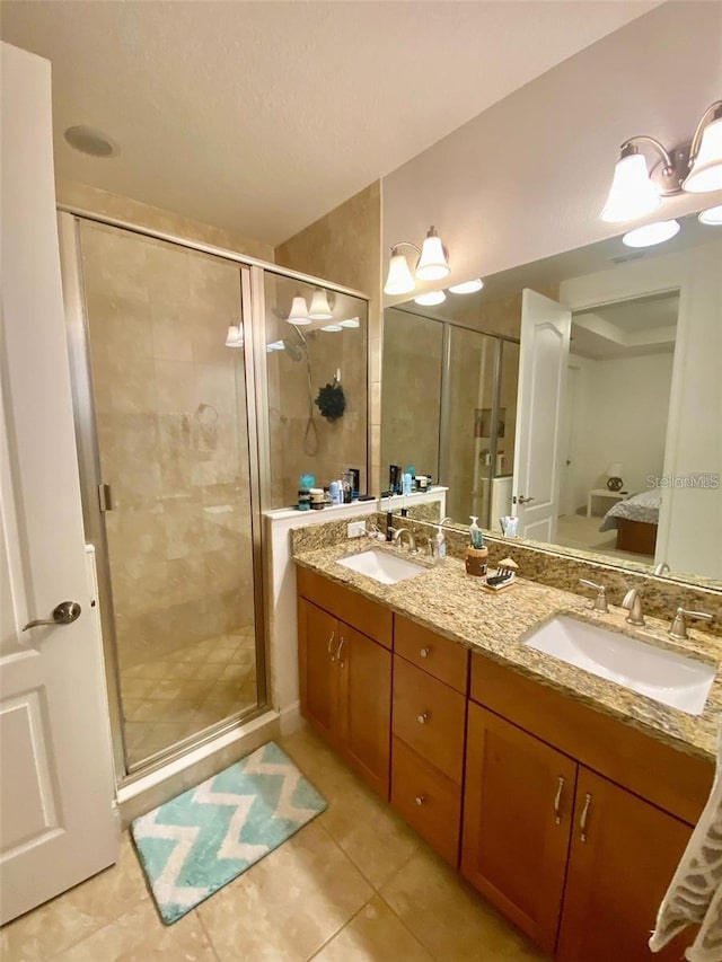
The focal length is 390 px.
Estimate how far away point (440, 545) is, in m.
1.729
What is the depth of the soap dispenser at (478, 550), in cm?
153.6
